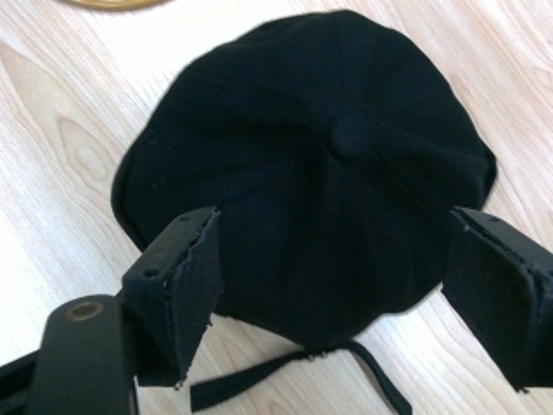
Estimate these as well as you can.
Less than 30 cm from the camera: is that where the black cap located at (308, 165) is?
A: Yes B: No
A

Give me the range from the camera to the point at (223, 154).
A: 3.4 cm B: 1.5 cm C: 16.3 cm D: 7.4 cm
C

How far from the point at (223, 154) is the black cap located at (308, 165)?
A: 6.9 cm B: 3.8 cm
B

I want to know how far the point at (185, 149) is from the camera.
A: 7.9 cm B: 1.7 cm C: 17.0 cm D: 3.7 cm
C

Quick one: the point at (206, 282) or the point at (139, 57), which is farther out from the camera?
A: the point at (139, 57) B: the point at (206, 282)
A

